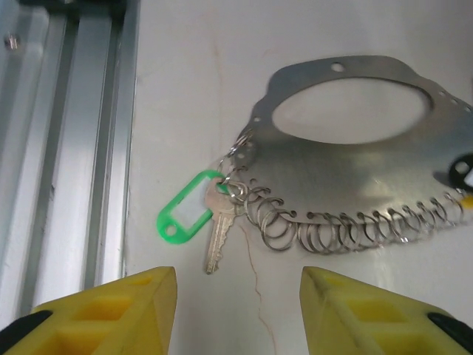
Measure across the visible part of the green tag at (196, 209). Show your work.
Actual size: about 2.3 cm
Opposite edges: (179, 192), (207, 220)
Size in pixels = sqrt((207 - 179)^2 + (220 - 192)^2) = 40 px
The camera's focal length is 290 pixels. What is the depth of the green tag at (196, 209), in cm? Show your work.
Distance = focal length * actual size / size in pixels = 290 * 2.3 / 40 = 16.7 cm
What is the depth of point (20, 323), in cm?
6.0
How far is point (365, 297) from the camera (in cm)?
7.1
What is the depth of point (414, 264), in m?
0.17
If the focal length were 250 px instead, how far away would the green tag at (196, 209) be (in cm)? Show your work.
Distance = focal length * actual size / size in pixels = 250 * 2.3 / 40 = 14.4 cm
